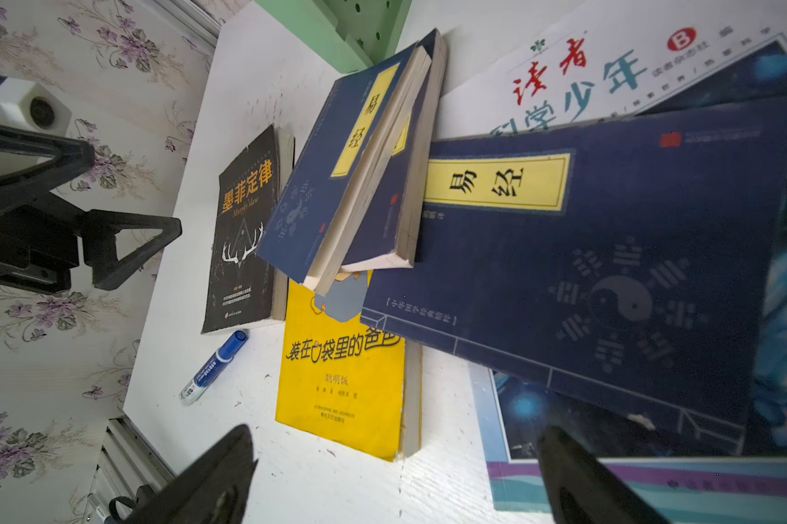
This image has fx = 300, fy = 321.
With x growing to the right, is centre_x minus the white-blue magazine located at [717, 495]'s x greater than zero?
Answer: no
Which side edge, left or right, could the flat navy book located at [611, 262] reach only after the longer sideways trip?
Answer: left
